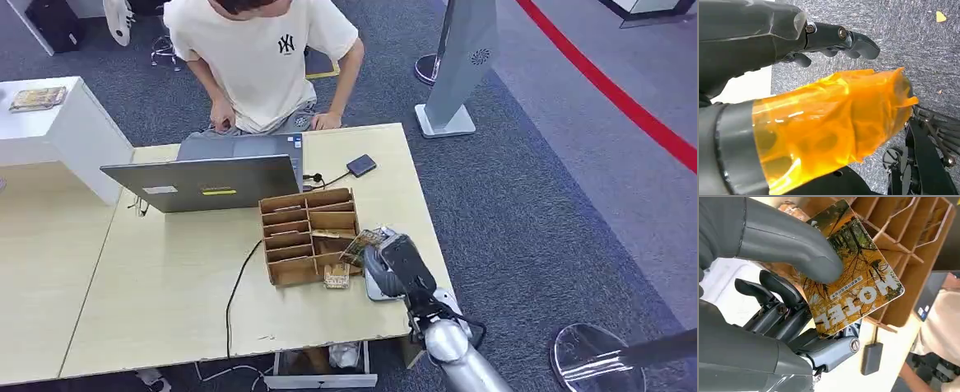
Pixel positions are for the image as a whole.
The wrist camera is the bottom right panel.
<question>For the log: distance between the surface at (892,342) and the rack at pixel (916,230)? Use meters.</question>
<answer>0.327 metres</answer>
<question>Is the surface at (926,213) nearer than 0.1 metres to the camera or not?</question>
<answer>nope</answer>
<question>Please tell me the depth of the surface at (922,220) as seen from the camera. Use meters.</question>
<answer>0.266 metres</answer>
<question>Depth check: is the surface at (884,386) in front of the surface at (932,225) from the camera's point of view?</question>
<answer>nope</answer>
<question>Quick one: depth of the rack at pixel (916,230)? Use meters.</question>
<answer>0.266 metres</answer>
<question>Camera distance of the surface at (892,342)? Use meters.</question>
<answer>0.508 metres</answer>
